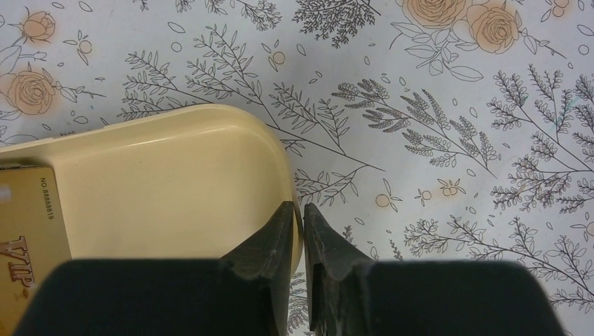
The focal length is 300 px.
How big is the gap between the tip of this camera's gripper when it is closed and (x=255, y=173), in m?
0.04

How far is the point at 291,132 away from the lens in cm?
18.4

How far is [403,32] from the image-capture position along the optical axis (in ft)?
0.59

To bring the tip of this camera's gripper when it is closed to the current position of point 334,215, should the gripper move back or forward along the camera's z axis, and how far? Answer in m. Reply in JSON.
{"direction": "forward", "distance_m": 0.038}

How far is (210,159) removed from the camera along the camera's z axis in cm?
17.8

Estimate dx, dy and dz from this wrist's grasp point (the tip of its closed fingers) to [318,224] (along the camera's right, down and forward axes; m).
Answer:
(0.007, 0.001, -0.039)

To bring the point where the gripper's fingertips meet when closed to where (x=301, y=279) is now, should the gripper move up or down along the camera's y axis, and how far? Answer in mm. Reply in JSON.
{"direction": "down", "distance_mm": 50}

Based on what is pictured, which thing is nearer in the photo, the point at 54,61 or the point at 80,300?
the point at 80,300

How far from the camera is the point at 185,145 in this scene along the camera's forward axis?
0.18 metres

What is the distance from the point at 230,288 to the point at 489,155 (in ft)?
0.63

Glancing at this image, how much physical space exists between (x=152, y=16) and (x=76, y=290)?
192mm

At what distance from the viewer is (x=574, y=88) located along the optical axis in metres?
0.18

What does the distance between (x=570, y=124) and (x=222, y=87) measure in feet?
0.70

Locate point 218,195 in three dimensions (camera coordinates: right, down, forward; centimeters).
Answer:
(-4.8, 1.4, 18.0)

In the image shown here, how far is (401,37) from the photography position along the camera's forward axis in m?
0.18

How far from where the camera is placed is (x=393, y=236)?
0.19 m

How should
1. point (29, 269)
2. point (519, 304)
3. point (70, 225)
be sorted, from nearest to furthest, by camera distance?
point (519, 304)
point (29, 269)
point (70, 225)

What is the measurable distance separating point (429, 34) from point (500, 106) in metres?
0.06

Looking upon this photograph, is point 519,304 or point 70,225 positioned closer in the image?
point 519,304

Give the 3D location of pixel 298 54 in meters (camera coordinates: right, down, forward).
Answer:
(-0.001, -0.069, 0.180)

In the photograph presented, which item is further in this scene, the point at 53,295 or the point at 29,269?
the point at 29,269

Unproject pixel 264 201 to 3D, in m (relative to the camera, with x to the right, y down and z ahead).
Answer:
(-0.021, 0.018, 0.180)

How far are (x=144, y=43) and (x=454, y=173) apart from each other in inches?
8.03

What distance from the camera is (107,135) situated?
169 mm

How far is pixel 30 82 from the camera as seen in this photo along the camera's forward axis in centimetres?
18.2

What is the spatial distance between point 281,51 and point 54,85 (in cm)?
14.0

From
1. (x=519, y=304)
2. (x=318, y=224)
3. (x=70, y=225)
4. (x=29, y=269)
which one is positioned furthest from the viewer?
(x=70, y=225)
